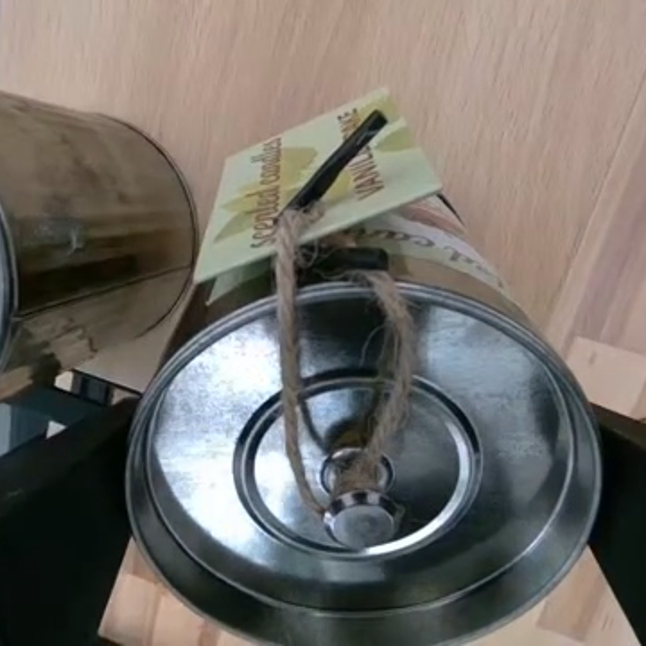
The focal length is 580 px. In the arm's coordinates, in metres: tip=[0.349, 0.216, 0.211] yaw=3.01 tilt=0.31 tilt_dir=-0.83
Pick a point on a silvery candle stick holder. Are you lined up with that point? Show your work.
Silvery candle stick holder: at (363, 469)
Going straight down, the gripper lands at: (356, 430)
Gap right in the picture ≈ 0.006 m
Gap up in the picture ≈ 0.003 m
Picture right, in the arm's axes = (cos(yaw), sin(yaw)) = (cos(3.01), sin(3.01)) = (-0.991, 0.131)
Picture up, in the arm's axes = (-sin(yaw), cos(yaw)) = (-0.131, -0.991)
Move = gap right × picture right + gap up × picture up = 0.006 × (-0.991, 0.131) + 0.003 × (-0.131, -0.991) = (-0.006, -0.002) m
Goal = tip + move = (0.349, 0.216) + (-0.006, -0.002) = (0.343, 0.214) m
Length of the move = √((-0.006)² + (-0.002)²) = 0.006 m
Lined up (within 0.02 m)? 0.006 < 0.02, so yes
